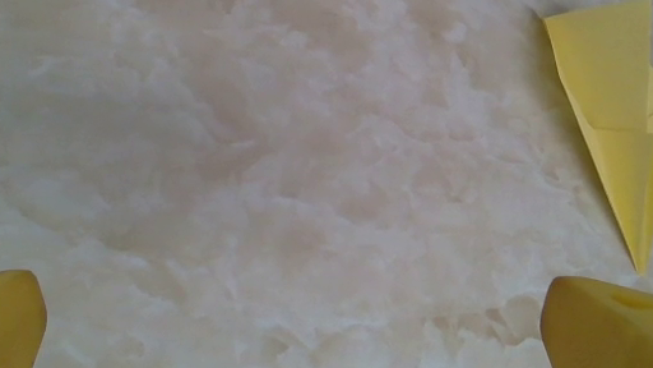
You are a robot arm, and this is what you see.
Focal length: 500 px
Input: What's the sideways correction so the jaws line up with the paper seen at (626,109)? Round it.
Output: right 24 cm
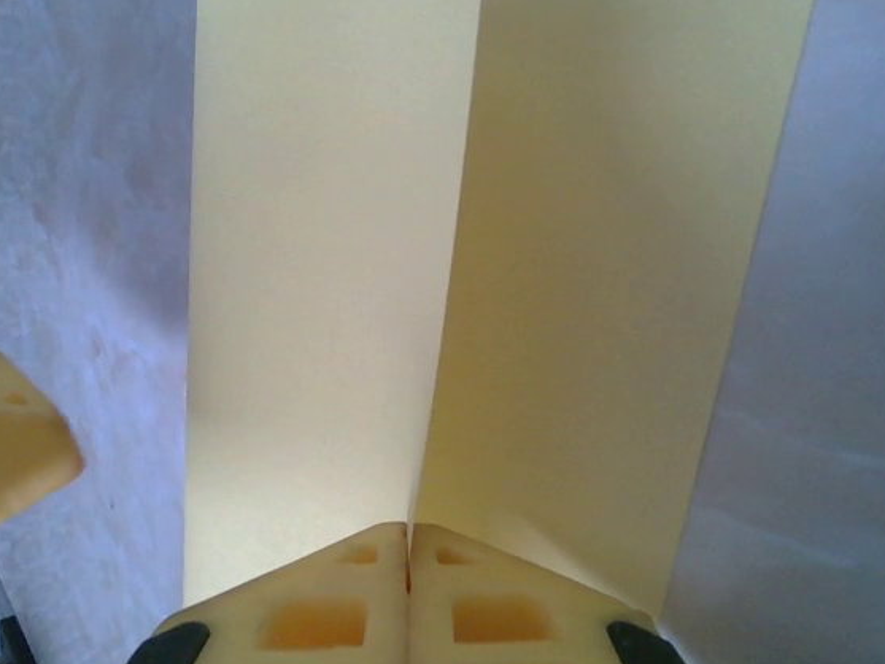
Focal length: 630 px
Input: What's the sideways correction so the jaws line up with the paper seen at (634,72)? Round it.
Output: right 3 cm
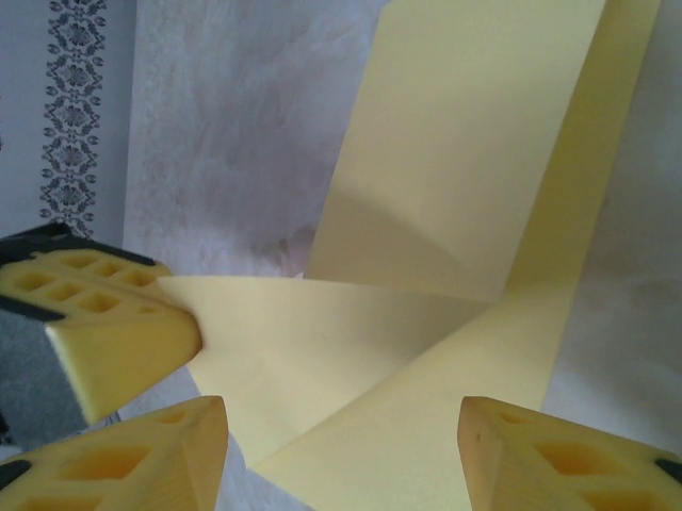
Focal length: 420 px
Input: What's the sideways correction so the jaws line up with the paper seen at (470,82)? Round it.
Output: right 4 cm
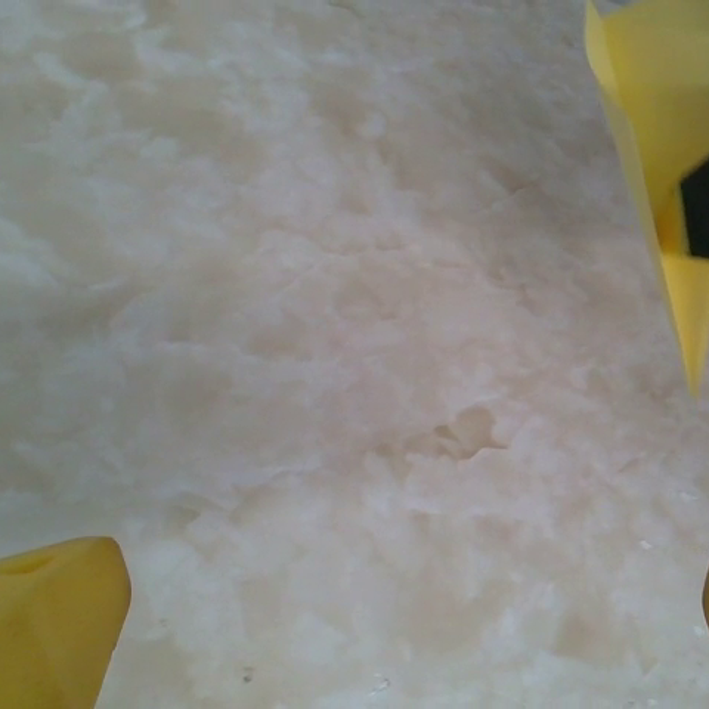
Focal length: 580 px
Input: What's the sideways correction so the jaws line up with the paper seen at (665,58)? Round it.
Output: right 12 cm
